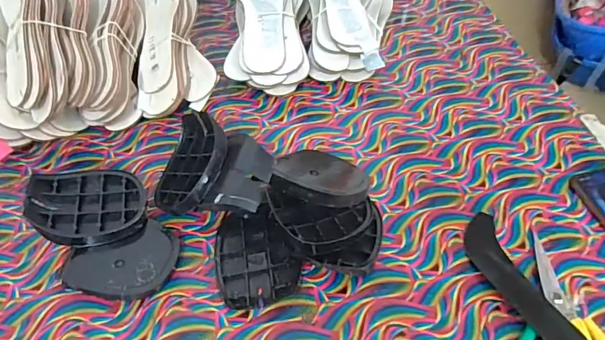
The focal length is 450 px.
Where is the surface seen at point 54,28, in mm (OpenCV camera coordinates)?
(-314, -179, 542)

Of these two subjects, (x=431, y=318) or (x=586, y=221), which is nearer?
(x=431, y=318)

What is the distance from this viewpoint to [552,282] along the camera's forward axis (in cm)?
46.7

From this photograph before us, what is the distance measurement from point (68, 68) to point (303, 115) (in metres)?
0.297

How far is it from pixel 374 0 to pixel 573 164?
1.205 ft

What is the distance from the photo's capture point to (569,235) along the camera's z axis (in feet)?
1.682

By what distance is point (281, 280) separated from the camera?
453 mm

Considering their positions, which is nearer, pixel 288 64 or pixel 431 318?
pixel 431 318

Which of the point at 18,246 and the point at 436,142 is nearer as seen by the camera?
the point at 18,246

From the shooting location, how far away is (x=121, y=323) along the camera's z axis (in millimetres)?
429

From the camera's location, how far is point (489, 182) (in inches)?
21.63

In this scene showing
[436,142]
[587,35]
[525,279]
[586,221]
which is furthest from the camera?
[587,35]

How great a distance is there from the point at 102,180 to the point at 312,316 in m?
0.274

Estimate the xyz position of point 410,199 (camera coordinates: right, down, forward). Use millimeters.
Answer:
(122, 33, 530)

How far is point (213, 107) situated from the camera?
61.5 centimetres

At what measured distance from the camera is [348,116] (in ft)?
1.979

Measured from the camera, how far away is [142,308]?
17.24 inches

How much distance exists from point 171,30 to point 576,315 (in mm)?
571

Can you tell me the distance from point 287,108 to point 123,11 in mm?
269

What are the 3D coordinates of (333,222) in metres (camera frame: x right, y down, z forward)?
(0.030, 0.053, 0.460)

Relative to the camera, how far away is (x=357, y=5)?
2.141 ft

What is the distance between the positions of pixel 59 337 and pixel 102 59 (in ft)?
1.057

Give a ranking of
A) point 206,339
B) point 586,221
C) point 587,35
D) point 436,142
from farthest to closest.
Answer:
point 587,35 > point 436,142 > point 586,221 > point 206,339
